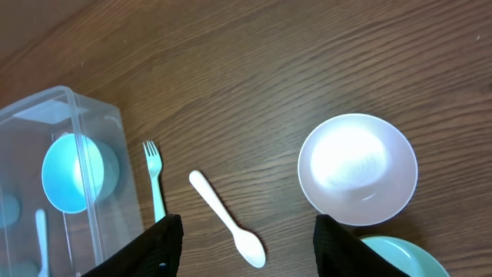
For alignment with the container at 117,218, the direction of travel is left.
In image space, the end effector points at the white spoon at 248,245 after moving down.
The estimated depth of the container from the camera is 14in.
Along where the gripper points, the separation between its tips and the white spoon at 248,245 is 7in.
